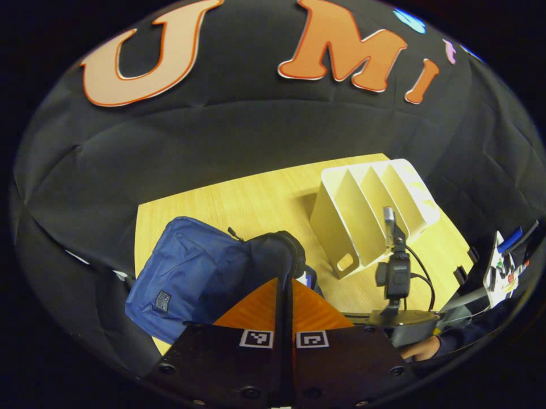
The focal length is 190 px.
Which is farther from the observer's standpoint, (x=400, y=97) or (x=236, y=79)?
(x=400, y=97)

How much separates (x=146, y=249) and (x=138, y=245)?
0.137 ft

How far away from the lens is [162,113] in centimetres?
30.2

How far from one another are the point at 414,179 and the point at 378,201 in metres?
0.180

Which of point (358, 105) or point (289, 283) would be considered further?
point (358, 105)

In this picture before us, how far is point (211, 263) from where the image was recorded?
350mm

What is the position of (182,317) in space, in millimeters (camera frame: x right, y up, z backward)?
(-178, -245, -254)

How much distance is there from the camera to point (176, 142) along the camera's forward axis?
39.1 centimetres

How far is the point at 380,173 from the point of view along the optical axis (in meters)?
0.492

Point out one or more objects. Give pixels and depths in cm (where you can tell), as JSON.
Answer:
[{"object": "wooden bench", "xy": [258, 199], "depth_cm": 58.6}, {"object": "stand", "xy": [396, 272]}, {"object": "blue schoolbag", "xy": [184, 272], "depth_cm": 31.9}, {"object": "cream bookshelf", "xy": [372, 210], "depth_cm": 36.8}]

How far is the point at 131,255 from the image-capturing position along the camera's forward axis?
0.584 meters

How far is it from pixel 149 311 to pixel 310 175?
2.246 feet

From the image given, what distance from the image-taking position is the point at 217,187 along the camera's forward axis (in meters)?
0.604

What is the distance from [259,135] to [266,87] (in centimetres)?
16.6

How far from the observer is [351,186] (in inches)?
16.69

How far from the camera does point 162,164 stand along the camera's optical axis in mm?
431

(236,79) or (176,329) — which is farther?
(236,79)

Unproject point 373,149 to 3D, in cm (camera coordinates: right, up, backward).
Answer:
(46.9, 29.7, -72.8)
